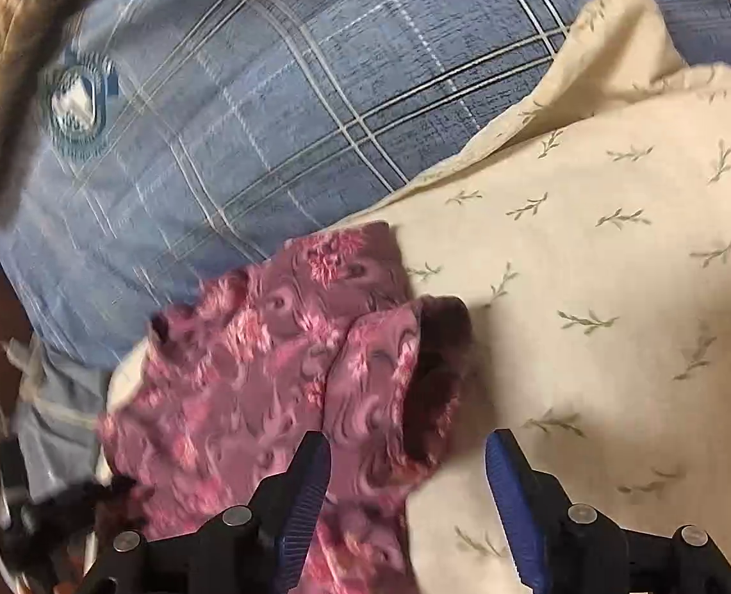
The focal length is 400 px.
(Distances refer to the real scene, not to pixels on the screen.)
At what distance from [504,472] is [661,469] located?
0.262 feet

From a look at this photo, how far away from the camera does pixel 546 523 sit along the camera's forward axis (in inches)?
2.61

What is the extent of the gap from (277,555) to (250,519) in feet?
0.03

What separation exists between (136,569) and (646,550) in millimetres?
106

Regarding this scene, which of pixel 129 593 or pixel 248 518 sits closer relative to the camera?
pixel 129 593

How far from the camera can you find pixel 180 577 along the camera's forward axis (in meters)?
0.06

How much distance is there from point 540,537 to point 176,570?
76 mm

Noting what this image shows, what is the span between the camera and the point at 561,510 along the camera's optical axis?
0.07 meters

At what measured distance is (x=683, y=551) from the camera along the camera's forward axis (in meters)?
0.05

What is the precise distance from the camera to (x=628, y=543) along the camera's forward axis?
2.30 inches

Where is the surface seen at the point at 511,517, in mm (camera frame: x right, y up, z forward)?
(35, -53, 80)

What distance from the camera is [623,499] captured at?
0.11 metres

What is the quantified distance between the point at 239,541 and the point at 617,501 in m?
0.13

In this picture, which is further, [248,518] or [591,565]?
[248,518]

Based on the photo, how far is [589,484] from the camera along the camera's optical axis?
12.4 cm

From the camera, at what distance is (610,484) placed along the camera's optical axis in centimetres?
11.9

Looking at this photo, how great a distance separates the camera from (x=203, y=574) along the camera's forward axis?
0.06 metres

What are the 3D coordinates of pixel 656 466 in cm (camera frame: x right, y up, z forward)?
(11.0, -6.3, 11.1)

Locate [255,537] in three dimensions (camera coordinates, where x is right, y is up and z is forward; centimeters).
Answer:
(-2.4, -4.9, 6.9)
